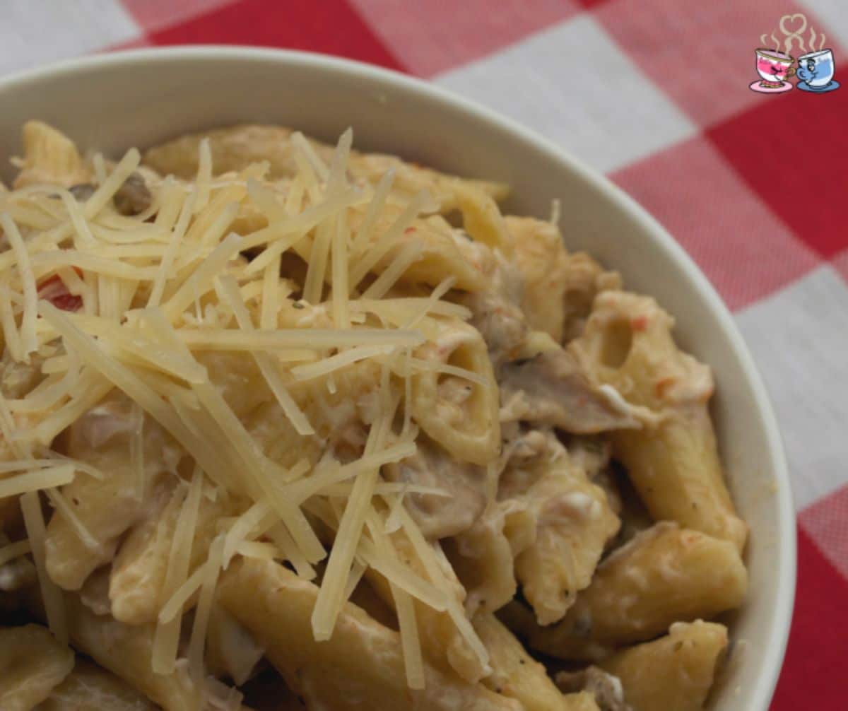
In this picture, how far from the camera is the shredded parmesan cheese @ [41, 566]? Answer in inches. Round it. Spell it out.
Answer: Nine inches.
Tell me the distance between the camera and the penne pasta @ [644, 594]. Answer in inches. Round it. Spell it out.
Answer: Ten inches.
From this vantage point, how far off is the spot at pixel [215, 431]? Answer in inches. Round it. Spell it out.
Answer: Nine inches.
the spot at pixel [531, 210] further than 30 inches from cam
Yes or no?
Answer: No.
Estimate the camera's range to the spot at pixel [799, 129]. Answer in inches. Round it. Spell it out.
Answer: Fourteen inches.
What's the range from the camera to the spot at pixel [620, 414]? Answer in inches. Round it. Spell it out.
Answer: Ten inches.
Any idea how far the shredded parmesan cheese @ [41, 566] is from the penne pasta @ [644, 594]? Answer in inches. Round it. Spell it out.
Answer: Three inches.
